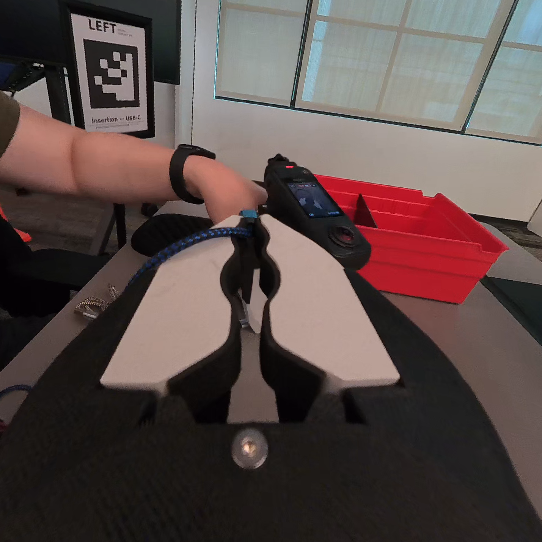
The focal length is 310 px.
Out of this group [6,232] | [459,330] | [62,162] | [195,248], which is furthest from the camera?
[6,232]

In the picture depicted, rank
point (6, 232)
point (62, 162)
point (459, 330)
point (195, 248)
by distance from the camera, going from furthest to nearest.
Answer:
1. point (6, 232)
2. point (459, 330)
3. point (62, 162)
4. point (195, 248)

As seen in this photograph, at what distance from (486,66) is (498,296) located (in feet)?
9.77

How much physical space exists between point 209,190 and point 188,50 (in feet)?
8.57

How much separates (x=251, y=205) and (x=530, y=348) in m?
0.39

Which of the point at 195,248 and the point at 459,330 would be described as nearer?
the point at 195,248

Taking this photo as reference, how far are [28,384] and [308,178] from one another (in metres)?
0.30

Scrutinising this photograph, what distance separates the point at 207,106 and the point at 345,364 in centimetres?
298.7

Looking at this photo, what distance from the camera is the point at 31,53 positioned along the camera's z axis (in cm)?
116.3

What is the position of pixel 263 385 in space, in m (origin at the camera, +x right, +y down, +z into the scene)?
(-0.009, 0.105, 0.303)

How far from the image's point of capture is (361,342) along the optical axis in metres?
0.08

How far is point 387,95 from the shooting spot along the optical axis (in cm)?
257.6

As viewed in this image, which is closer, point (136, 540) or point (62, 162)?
point (136, 540)

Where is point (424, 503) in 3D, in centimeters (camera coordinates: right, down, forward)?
(2.2, 3.3, 5.0)

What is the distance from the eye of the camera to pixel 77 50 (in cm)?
61.2

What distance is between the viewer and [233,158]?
2.82m

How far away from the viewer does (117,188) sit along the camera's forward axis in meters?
0.38

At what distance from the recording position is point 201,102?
255.7 centimetres

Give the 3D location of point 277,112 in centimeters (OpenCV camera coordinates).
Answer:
(4.6, -143.3, 259.6)

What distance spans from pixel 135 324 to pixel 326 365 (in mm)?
47

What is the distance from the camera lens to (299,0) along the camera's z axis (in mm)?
2209

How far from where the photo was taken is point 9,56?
1.17 metres
